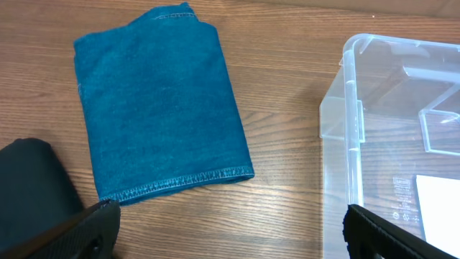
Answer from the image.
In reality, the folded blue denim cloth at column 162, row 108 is twenty-two centimetres wide.
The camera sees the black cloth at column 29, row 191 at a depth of thirty-one centimetres.
